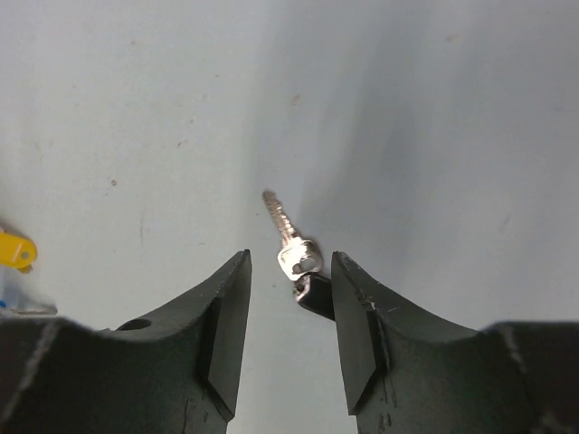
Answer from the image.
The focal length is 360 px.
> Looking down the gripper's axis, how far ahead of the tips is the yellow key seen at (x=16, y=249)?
about 6.4 centimeters
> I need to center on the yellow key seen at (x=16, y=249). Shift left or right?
left
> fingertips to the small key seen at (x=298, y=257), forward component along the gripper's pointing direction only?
about 2.9 centimeters
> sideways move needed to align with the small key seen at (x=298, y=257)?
right by 0.4 centimeters
